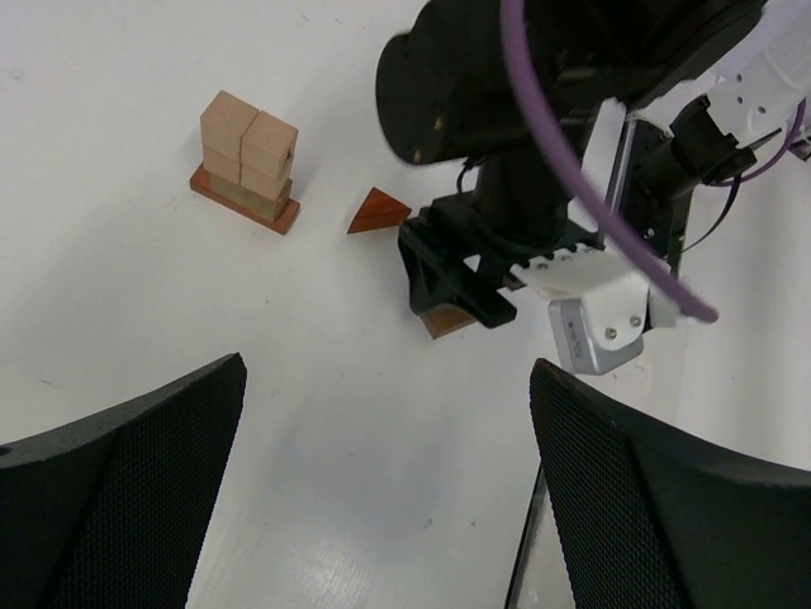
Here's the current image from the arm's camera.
If a level laser beam moves upward across the image from its bottom, which of the reddish triangular wedge at 379,213 or the dark brown rectangular block at 444,321 does it cross first?
the dark brown rectangular block
A lid slides in horizontally and hides the tower at 247,163 only after hiding the dark brown rectangular block at 444,321. From which side of the image does it enter: right or left?
right
Suppose the tower at 247,163 leans over sideways onto the reddish triangular wedge at 379,213. Which side of the tower at 247,163 should be propped, right or left, camera's view?
right
